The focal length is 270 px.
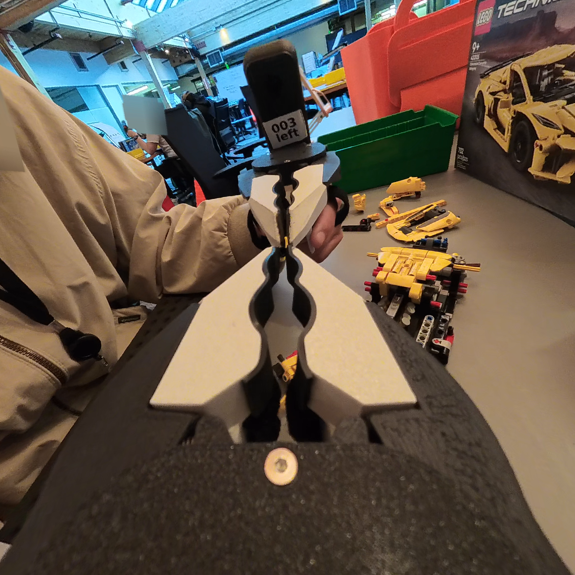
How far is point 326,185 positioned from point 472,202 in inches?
15.02

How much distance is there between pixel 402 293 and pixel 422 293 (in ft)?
0.063

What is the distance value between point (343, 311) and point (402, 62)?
795 millimetres

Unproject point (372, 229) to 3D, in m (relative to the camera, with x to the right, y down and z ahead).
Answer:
(0.150, -0.104, 0.477)

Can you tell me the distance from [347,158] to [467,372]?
0.475 m

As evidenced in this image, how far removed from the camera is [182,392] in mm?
67

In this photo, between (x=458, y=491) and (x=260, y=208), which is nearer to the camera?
(x=458, y=491)

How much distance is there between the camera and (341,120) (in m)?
1.373

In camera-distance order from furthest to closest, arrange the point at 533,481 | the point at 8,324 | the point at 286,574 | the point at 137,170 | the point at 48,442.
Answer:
the point at 137,170 → the point at 48,442 → the point at 8,324 → the point at 533,481 → the point at 286,574

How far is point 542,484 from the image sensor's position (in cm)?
17.8

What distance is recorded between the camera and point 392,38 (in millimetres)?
590

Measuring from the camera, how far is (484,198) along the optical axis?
0.452 m

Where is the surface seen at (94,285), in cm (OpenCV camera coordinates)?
(-25.2, -0.5, 35.5)

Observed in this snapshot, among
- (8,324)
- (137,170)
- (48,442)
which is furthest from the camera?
(137,170)

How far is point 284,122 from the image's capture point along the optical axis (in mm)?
255

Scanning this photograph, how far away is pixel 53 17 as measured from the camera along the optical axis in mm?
4213

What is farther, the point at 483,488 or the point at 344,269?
the point at 344,269

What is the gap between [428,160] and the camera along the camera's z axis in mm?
558

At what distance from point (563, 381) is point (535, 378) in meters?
0.016

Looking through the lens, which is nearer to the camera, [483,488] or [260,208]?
[483,488]

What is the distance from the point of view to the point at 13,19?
376.3cm

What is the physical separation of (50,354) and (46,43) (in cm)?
749.0

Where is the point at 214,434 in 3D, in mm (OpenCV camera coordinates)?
(-15, 31, 59)
